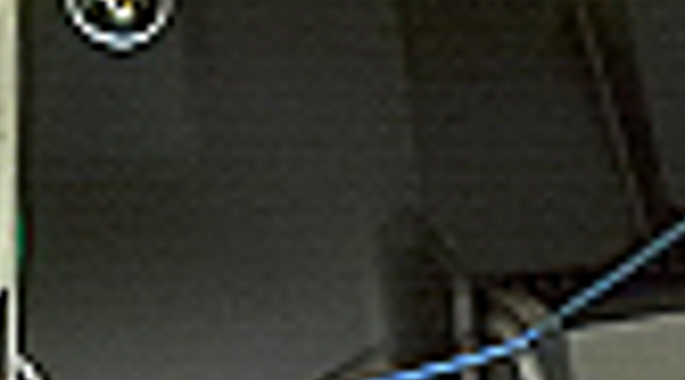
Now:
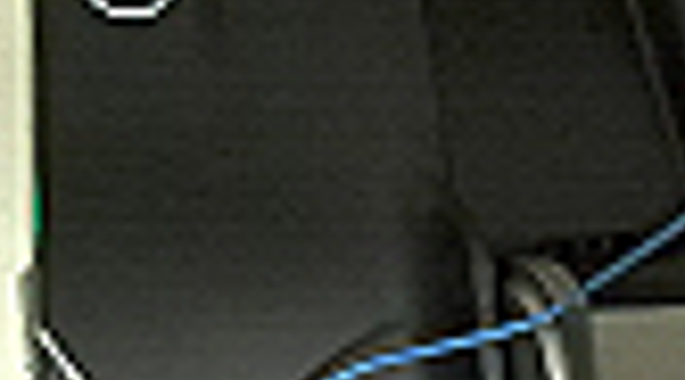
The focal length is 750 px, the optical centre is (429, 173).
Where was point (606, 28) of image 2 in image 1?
[568, 73]
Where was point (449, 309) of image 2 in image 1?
[430, 339]
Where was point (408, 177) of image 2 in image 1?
[389, 212]
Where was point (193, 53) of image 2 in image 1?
[182, 83]
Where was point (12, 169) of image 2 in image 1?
out of view
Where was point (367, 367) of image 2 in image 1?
out of view
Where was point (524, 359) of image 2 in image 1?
out of view
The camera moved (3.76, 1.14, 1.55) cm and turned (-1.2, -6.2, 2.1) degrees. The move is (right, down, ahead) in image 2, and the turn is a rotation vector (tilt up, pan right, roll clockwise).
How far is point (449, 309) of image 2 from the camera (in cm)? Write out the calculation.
Same point in image 1: (430, 339)
Lens distortion: small
Without the rotation = (430, 339) rotated by (1.2, 6.2, -2.1) degrees = (517, 322)
Shift in x = 517 − 449 = 68 px
Pixels from centre = 517 − 429 = 88 px
Depth = (focal length × move right − pixels from centre × move ahead) ÷ shift = (750 × 3.76 − 88 × 1.55) ÷ 68 = (2820 − 136.4) ÷ 68 = 2683.6 ÷ 68 = 39.5 cm
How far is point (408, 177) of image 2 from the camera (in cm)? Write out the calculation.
Same point in image 1: (389, 212)
Lens distortion: small
Without the rotation = (389, 212) rotated by (1.2, 6.2, -2.1) degrees = (471, 196)
Shift in x = 471 − 408 = 63 px
Pixels from centre = 471 − 429 = 42 px
Depth = (focal length × move right − pixels from centre × move ahead) ÷ shift = (750 × 3.76 − 42 × 1.55) ÷ 63 = (2820 − 65.1) ÷ 63 = 2754.9 ÷ 63 = 43.7 cm
